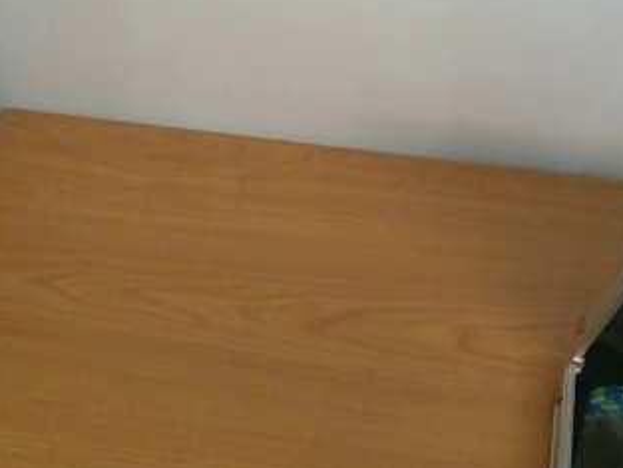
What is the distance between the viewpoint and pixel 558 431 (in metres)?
0.526

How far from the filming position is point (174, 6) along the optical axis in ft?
2.055

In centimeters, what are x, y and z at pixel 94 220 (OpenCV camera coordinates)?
(-17.8, -1.1, 62.5)

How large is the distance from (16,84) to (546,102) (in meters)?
0.472

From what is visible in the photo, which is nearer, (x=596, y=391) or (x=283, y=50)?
(x=596, y=391)

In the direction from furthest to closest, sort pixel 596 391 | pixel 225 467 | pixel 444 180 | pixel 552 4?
pixel 444 180
pixel 552 4
pixel 596 391
pixel 225 467

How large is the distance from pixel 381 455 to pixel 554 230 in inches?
10.57

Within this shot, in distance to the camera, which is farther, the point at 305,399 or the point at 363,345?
the point at 363,345

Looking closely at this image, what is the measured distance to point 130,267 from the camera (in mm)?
595

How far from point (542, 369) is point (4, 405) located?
1.222 ft

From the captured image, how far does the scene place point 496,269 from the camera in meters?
0.641

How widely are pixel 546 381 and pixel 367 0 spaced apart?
12.29 inches

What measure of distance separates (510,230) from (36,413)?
0.405 m

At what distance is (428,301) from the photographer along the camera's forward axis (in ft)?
2.004

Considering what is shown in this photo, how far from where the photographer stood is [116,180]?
2.164ft

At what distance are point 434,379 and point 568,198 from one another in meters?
0.241

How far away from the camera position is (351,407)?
1.766ft

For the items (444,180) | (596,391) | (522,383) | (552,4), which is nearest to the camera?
(596,391)

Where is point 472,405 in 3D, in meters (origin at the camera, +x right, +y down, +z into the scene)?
(0.107, 0.115, 0.553)

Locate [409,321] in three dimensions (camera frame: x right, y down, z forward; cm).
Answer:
(7.0, 6.4, 59.5)

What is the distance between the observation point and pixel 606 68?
653mm

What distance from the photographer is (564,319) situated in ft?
2.020

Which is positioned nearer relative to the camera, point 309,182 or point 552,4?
point 552,4
